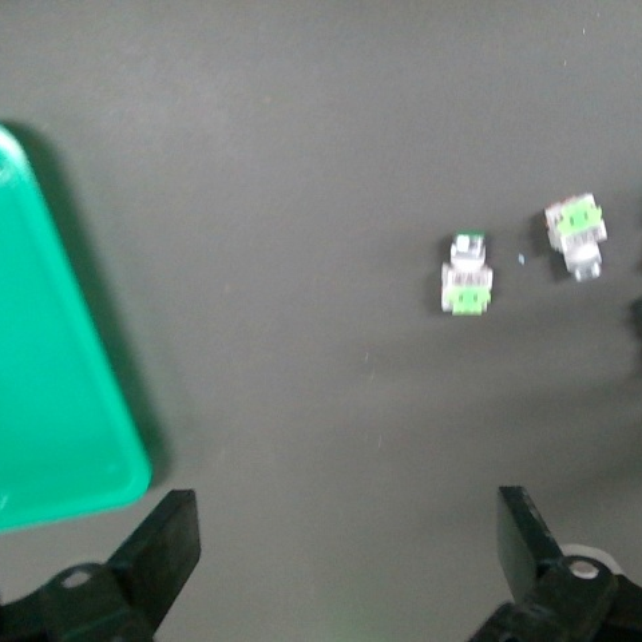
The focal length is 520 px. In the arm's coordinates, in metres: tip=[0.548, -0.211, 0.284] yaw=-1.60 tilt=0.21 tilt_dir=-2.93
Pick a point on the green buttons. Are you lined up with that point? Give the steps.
Green buttons: at (466, 273)
Going straight down, the gripper lands at: (352, 301)
Gap right in the image ≈ 0.091 m
Gap up in the image ≈ 0.027 m
Image right, in the arm's axes = (cos(yaw), sin(yaw)) = (cos(-1.60), sin(-1.60)) = (-0.029, -1.000)
Image up, in the arm's axes = (-sin(yaw), cos(yaw)) = (1.000, -0.029)
Move = gap right * image right + gap up * image up = 0.091 * (-0.029, -1.000) + 0.027 * (1.000, -0.029) = (0.024, -0.092) m
New position = tip + move = (0.548, -0.211) + (0.024, -0.092) = (0.572, -0.303) m
Distance to move = sqrt(0.024^2 + (-0.092)^2) = 0.095 m
Lined up (within 0.02 m)? 0.095 >= 0.02, so no
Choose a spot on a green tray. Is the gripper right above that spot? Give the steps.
Green tray: at (18, 376)
Going straight down, the gripper lands at: (352, 301)
Gap right in the image ≈ -0.290 m
Gap up in the image ≈ -0.057 m
Image right, in the arm's axes = (cos(yaw), sin(yaw)) = (cos(-1.60), sin(-1.60)) = (-0.029, -1.000)
Image up, in the arm's axes = (-sin(yaw), cos(yaw)) = (1.000, -0.029)
Move = gap right * image right + gap up * image up = -0.290 * (-0.029, -1.000) + (-0.057) * (1.000, -0.029) = (-0.049, 0.292) m
New position = tip + move = (0.548, -0.211) + (-0.049, 0.292) = (0.499, 0.081) m
Distance to move = sqrt((-0.049)^2 + 0.292^2) = 0.296 m
Lined up (within 0.02 m)? 0.296 >= 0.02, so no
